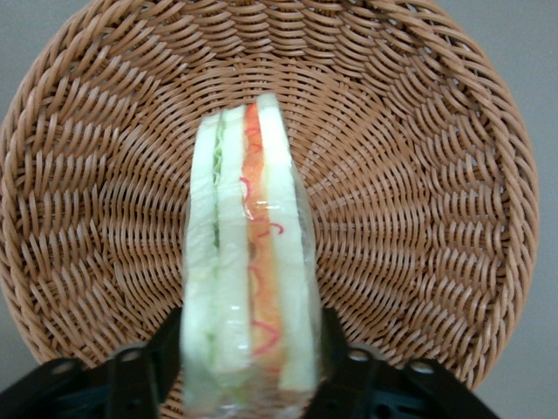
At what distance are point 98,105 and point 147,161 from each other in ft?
0.139

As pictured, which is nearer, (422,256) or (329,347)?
(329,347)

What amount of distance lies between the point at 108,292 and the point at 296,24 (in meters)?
0.208

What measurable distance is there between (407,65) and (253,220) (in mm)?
120

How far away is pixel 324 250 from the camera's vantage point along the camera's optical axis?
0.225 m

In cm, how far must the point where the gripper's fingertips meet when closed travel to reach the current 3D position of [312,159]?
10.6

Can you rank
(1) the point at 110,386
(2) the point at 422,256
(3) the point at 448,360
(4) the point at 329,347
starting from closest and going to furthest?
(1) the point at 110,386, (4) the point at 329,347, (3) the point at 448,360, (2) the point at 422,256

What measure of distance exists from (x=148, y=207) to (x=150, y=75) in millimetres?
82

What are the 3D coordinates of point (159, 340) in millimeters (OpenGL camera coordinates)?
(-46, -47, -126)

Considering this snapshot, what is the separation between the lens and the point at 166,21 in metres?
0.179

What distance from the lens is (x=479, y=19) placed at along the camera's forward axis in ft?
0.703

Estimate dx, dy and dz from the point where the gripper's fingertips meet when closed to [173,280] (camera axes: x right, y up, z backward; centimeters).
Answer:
(-6.1, 0.7, -6.6)

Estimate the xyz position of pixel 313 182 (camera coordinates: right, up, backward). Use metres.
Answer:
(0.021, 0.020, -0.218)

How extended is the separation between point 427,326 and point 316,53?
182mm

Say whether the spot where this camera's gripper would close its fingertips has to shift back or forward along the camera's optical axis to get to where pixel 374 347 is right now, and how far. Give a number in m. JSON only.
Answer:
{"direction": "forward", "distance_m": 0.063}

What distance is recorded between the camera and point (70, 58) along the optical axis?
0.553 feet

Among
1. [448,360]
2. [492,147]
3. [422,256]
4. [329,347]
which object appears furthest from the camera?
[422,256]

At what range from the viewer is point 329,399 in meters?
0.086

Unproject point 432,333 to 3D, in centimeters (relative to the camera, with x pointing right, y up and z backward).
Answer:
(9.4, -7.5, -20.9)

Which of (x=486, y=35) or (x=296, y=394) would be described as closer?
(x=296, y=394)

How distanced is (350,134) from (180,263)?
0.139 meters

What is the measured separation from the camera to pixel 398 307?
0.748 ft

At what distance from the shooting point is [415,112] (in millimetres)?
198

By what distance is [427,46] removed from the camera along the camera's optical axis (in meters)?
0.166

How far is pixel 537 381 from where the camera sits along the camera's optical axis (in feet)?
0.824

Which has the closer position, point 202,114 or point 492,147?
point 492,147

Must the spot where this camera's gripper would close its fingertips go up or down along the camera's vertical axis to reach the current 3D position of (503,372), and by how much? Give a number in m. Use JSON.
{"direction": "down", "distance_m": 0.065}
